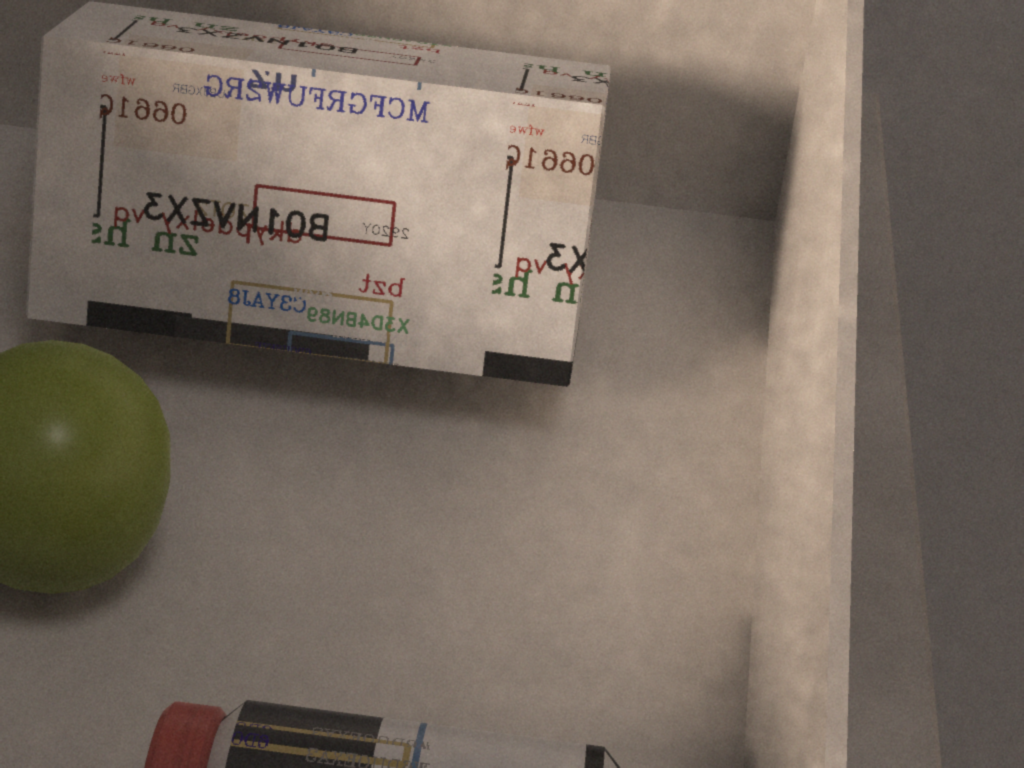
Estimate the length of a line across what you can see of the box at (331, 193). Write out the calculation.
Physical size ~ 16.6 cm
Endpoints: (35, 157), (590, 226)
Apparent size = sqrt((590 - 35)**2 + (226 - 157)**2) = 559 px
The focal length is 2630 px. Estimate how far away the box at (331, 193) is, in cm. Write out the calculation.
Distance = focal length * physical size / apparent size = 2630 * 16.6 / 559 = 78.1 cm
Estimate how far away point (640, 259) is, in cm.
87.8
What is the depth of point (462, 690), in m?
0.741
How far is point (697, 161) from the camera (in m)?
0.882
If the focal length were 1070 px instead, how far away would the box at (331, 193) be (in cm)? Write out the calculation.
Distance = focal length * physical size / apparent size = 1070 * 16.6 / 559 = 31.8 cm
